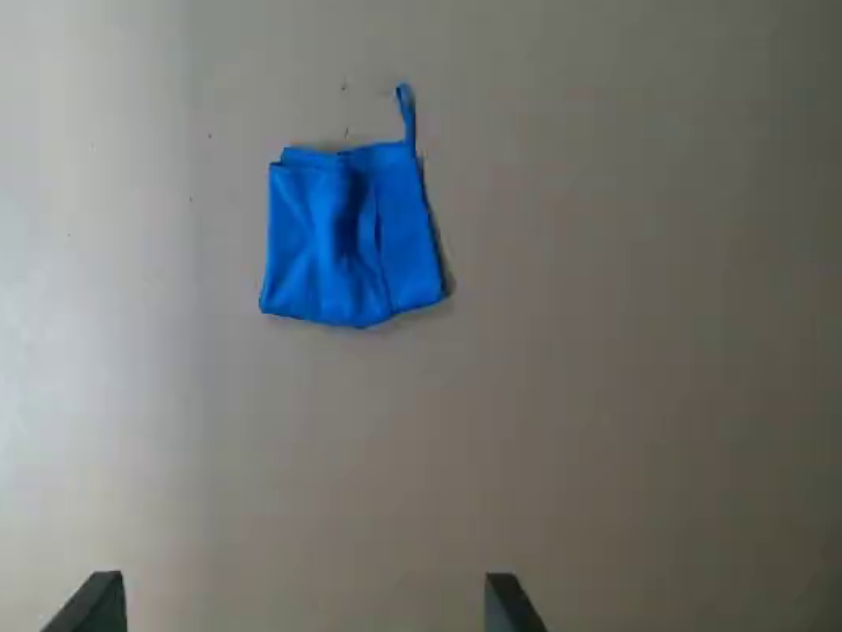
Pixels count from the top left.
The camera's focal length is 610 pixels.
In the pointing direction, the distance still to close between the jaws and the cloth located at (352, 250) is 15.4 inches.
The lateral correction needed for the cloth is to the right.
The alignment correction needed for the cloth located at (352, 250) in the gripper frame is 0.6 inches right and 4.4 inches up.
